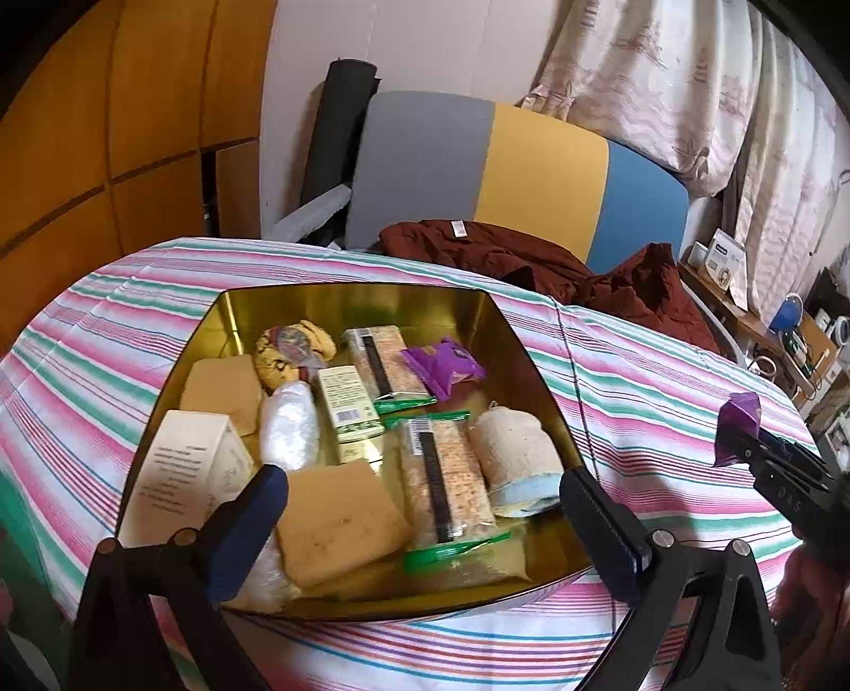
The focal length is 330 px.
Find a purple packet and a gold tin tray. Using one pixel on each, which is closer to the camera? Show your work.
Purple packet: at (441, 365), depth ~ 27.1 cm
Gold tin tray: at (426, 313), depth ~ 34.2 cm
Comparison: 27.1 < 34.2
Answer: purple packet
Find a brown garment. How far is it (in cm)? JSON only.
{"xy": [665, 303], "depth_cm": 70.5}
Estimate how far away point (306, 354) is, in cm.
24.6
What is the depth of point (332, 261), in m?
0.451
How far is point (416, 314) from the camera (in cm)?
34.1
